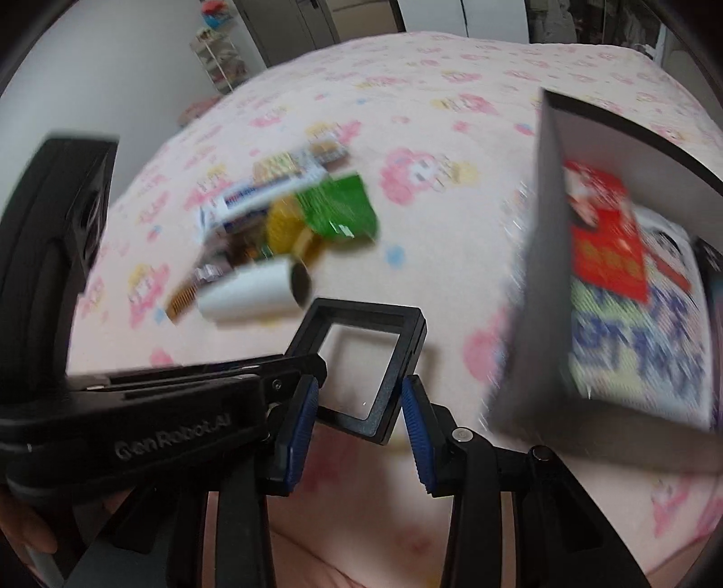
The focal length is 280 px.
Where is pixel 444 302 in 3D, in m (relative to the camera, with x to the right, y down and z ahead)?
(0.059, -0.005, 0.181)

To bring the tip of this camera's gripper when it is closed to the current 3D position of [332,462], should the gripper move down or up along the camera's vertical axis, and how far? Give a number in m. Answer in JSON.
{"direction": "down", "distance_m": 0.063}

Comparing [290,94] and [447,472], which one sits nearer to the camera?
[447,472]

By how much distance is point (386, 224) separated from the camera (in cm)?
22.5

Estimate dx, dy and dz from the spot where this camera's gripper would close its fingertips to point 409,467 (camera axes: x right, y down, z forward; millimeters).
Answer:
(30, 59, 19)

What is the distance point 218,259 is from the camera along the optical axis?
0.719ft

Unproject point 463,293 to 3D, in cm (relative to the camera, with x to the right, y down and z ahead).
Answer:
(7.2, -1.1, 18.0)

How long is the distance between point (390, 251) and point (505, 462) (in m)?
0.173

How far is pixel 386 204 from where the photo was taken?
23.6 cm

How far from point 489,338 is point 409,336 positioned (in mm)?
69

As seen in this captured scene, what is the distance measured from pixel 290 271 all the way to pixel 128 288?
11.32 inches

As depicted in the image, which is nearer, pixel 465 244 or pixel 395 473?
pixel 395 473

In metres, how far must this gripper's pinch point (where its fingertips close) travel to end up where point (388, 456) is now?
0.062

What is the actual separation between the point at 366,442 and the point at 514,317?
0.406 ft

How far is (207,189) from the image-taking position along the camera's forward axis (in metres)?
0.345

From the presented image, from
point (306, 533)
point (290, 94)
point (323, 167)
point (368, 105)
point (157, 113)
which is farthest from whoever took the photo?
point (157, 113)

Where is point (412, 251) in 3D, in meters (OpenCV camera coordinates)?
(0.042, -0.044, 0.206)

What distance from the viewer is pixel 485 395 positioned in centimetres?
15.1

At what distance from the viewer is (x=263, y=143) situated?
14.74 inches

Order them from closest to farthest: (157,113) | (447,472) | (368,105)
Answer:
(447,472)
(368,105)
(157,113)

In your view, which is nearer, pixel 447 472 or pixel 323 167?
pixel 447 472

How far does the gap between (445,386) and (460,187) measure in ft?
0.571

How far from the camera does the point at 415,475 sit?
0.145 meters

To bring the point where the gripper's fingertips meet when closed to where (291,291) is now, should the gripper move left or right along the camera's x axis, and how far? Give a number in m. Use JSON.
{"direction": "left", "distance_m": 0.049}

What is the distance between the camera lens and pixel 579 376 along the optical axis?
0.108m

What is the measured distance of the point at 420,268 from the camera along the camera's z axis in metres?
0.197

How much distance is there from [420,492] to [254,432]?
0.405 feet
